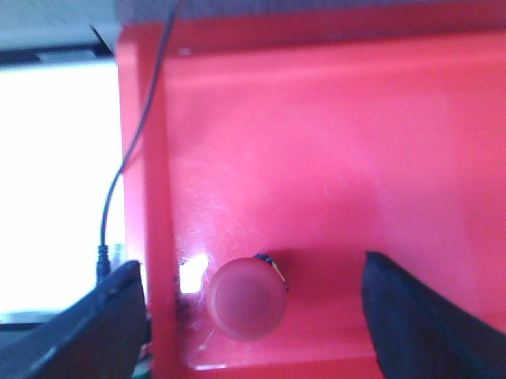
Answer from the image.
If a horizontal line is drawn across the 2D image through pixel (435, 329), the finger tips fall above it.
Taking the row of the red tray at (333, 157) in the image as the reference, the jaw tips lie below it.
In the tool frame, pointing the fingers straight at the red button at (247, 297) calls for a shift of 0.4 centimeters to the left and 4.5 centimeters down.
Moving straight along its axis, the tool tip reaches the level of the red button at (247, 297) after 5.3 centimeters.
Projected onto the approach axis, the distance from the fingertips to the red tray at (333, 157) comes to 16.0 centimeters.
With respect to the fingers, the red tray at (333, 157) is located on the right.
